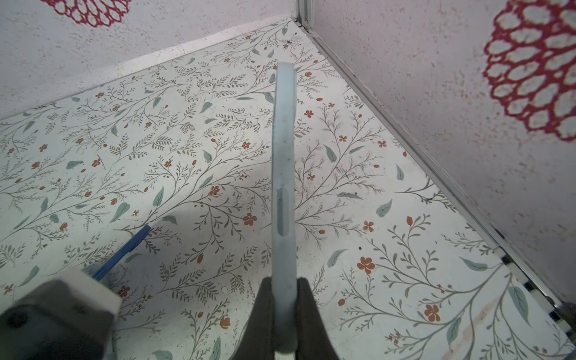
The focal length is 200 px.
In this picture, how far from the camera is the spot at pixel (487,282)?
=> 9.0 inches.
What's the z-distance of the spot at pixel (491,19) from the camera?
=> 8.8 inches.
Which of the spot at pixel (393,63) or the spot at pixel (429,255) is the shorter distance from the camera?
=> The spot at pixel (429,255).
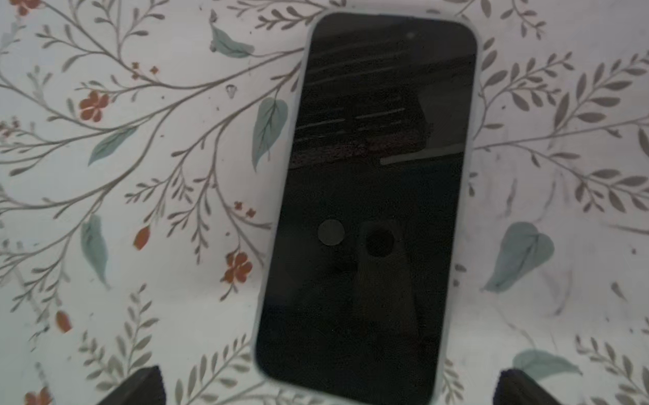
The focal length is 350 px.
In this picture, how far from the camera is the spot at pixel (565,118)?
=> 5.6 inches.
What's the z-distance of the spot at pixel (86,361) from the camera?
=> 6.3 inches.
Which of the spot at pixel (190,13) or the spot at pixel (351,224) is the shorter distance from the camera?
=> The spot at pixel (351,224).
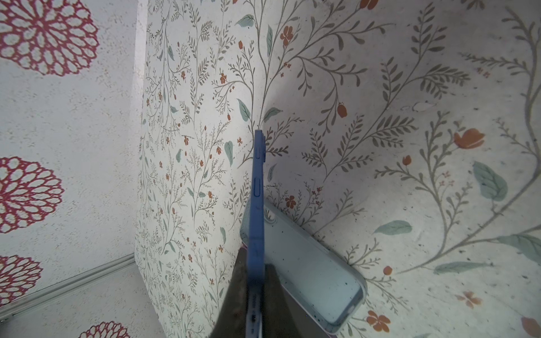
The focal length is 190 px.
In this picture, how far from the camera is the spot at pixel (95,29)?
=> 16.0 inches.
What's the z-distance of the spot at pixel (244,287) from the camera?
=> 3.0 inches.
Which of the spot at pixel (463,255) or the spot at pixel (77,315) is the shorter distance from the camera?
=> The spot at pixel (463,255).
